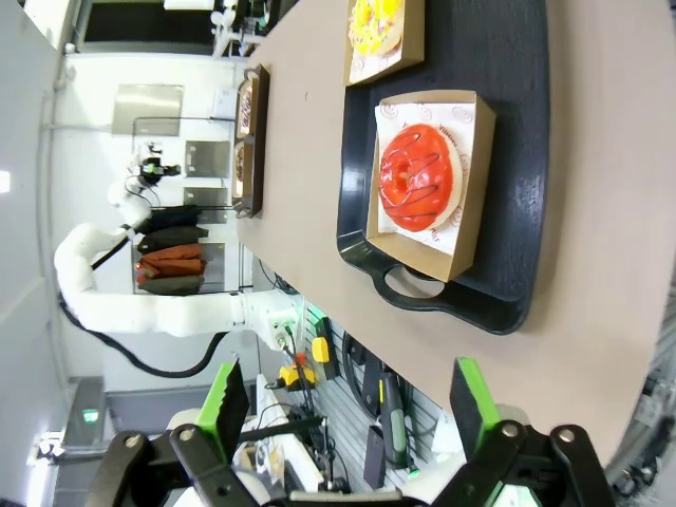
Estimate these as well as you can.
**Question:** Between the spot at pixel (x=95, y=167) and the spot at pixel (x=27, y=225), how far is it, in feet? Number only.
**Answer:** 3.6

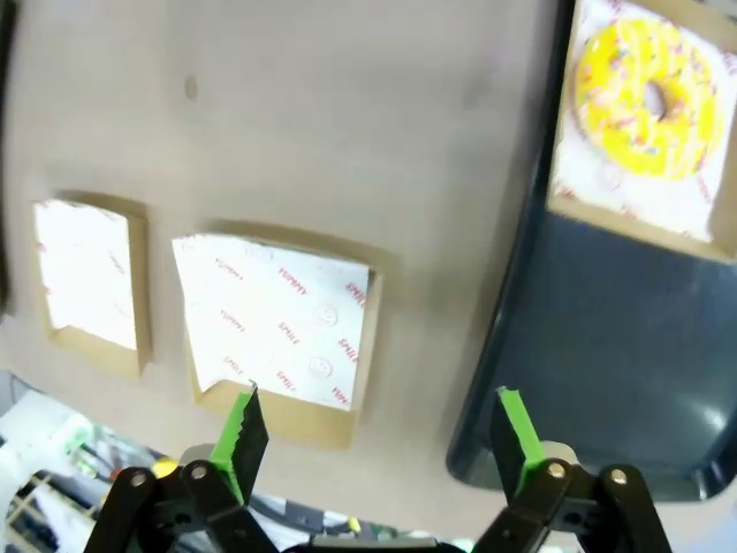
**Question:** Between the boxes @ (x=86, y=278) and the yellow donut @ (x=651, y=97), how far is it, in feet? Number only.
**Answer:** 1.4

